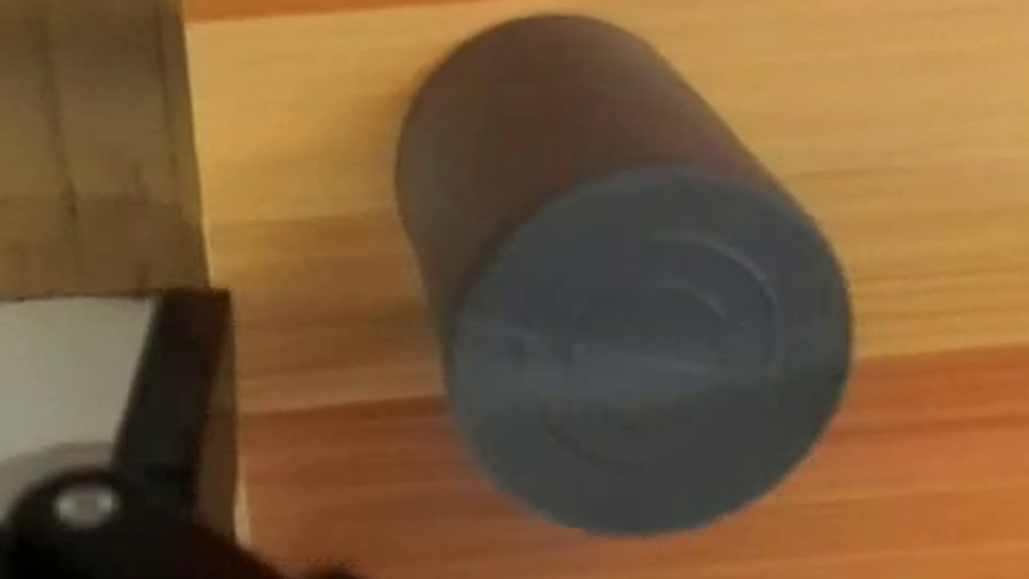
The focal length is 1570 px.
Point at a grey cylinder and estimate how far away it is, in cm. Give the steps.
Location: (632, 283)
Opposite edges: (435, 318), (810, 220)
Size in pixels = sqrt((810 - 435)^2 + (318 - 220)^2) = 388 px
Actual size ≈ 3.9 cm
Depth = focal length * actual size / size in pixels = 1570 * 3.9 / 388 = 15.8 cm
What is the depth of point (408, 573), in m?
0.245
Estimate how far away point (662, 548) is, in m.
0.248
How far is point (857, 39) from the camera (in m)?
0.220
